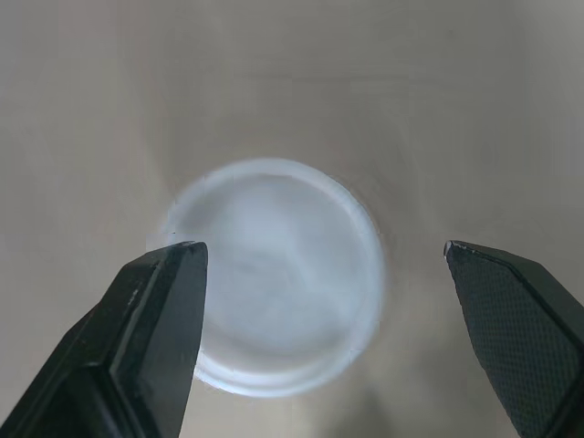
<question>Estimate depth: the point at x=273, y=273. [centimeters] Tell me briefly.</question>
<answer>Around 11.3 centimeters.</answer>
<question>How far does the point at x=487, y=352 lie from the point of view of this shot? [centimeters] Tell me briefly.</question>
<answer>Its depth is about 8.1 centimeters.</answer>
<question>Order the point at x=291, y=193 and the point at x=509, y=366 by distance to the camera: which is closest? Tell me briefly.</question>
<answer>I'd say the point at x=509, y=366.</answer>
